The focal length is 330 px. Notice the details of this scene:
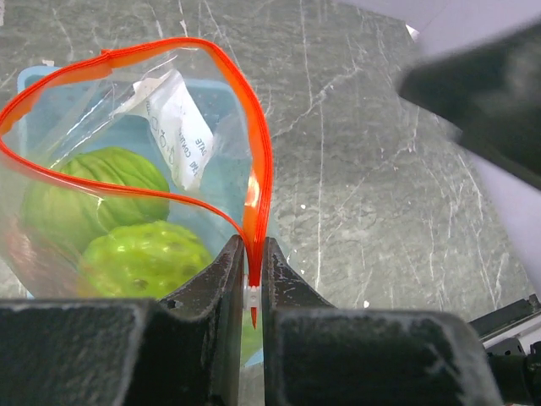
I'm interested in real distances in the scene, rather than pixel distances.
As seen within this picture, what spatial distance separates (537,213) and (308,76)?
1.766 feet

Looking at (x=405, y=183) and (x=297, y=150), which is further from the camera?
(x=405, y=183)

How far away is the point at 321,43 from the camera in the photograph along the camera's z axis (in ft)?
2.115

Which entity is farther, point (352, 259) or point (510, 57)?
point (352, 259)

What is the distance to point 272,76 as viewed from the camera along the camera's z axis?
1.795 ft

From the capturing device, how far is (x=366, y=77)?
0.669m

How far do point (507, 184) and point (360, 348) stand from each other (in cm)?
84.3

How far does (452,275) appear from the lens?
1.808 feet

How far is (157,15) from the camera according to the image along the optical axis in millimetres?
489

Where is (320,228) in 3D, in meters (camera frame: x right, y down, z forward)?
(0.072, 0.033, 0.468)

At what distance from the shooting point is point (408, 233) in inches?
21.41

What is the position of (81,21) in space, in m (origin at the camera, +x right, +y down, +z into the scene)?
(-0.246, -0.240, 0.428)

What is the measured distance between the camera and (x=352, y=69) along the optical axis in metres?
0.655

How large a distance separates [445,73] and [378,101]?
1.772 feet

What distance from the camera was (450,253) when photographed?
57.1 centimetres

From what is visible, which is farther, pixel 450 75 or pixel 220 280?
pixel 450 75

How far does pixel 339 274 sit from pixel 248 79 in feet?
1.072
